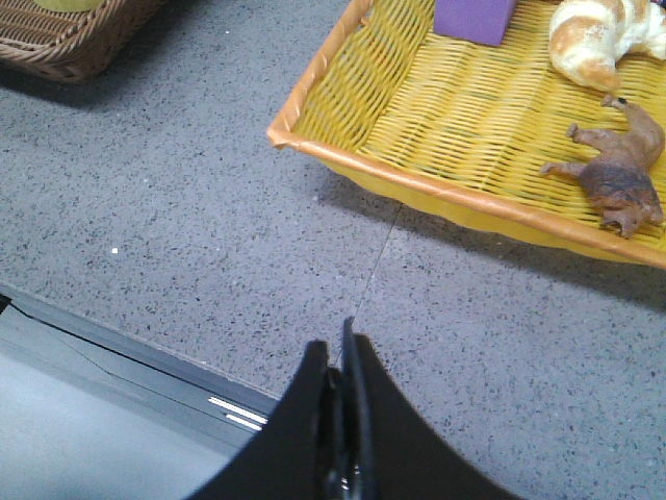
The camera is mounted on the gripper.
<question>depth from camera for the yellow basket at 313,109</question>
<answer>Roughly 34.0 cm from the viewpoint.</answer>
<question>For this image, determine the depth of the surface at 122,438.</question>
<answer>It's about 106.1 cm away.</answer>
